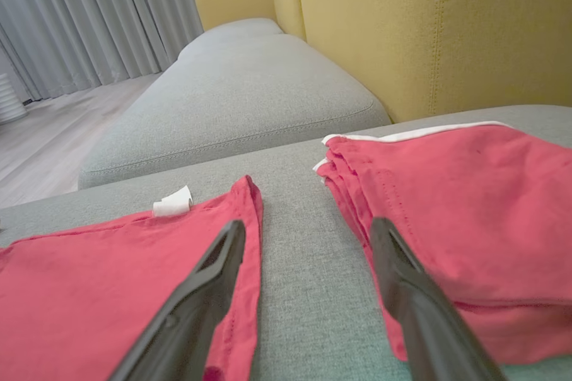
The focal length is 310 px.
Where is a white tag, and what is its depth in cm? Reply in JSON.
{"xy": [172, 202], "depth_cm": 23.0}
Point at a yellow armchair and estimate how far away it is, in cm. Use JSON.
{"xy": [436, 27], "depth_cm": 42.6}
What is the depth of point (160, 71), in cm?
325.7
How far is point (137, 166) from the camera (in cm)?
49.2
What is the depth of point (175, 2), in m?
2.968
